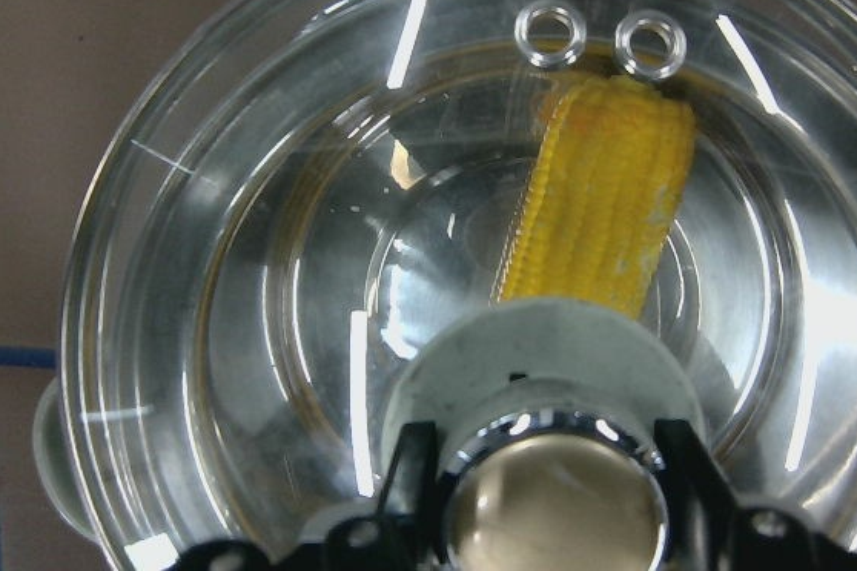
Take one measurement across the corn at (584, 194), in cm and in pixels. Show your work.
Real size: about 4.8 cm
Endpoints: (532, 178), (671, 222)
Size in pixels = sqrt((671 - 532)^2 + (222 - 178)^2) = 146 px
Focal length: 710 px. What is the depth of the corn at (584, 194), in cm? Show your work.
Depth = focal length * real size / size in pixels = 710 * 4.8 / 146 = 23.3 cm
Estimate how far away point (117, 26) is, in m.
0.315
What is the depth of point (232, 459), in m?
0.215
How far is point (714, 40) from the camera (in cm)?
19.6
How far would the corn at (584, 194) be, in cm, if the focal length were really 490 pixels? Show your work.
Depth = focal length * real size / size in pixels = 490 * 4.8 / 146 = 16.1 cm
